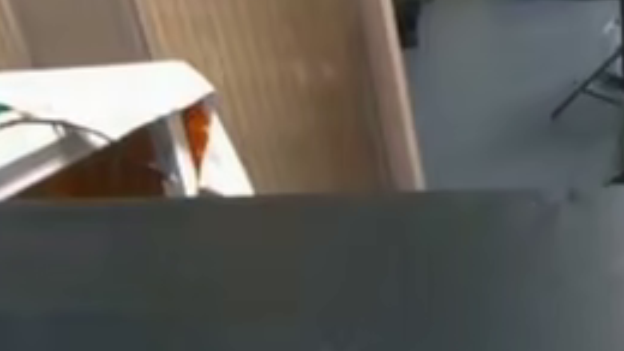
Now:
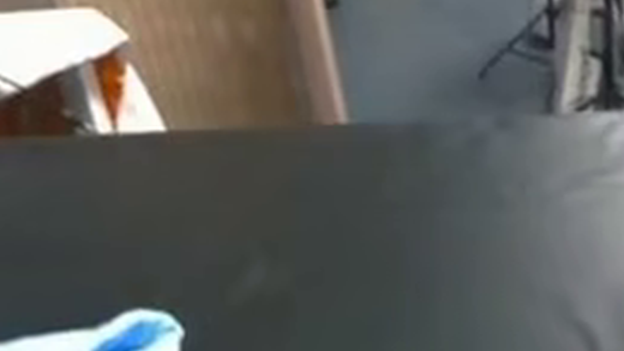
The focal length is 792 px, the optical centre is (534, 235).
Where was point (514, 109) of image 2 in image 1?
[588, 157]
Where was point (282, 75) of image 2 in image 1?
[359, 119]
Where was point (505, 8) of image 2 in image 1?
[579, 47]
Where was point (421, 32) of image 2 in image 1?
[496, 71]
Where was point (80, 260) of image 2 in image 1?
[150, 337]
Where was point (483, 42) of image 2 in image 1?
[558, 81]
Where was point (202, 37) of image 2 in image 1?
[285, 82]
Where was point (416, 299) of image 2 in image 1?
out of view
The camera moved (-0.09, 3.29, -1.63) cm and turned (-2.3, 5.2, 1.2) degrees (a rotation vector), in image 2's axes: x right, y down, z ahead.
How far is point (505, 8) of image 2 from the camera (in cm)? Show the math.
Same point in image 1: (579, 47)
Lens distortion: small
Corrected for the turn = (579, 47) rotated by (2.3, -5.2, -1.2) degrees = (503, 13)
Parallax in y = 13 - 8 = 5 px, too small to triangulate
Depth ~ 447.7 cm
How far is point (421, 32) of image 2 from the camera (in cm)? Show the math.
Same point in image 1: (496, 71)
Lens distortion: small
Corrected for the turn = (496, 71) rotated by (2.3, -5.2, -1.2) degrees = (419, 38)
Parallax in y = 38 - 32 = 6 px, too small to triangulate
Depth ~ 417.6 cm
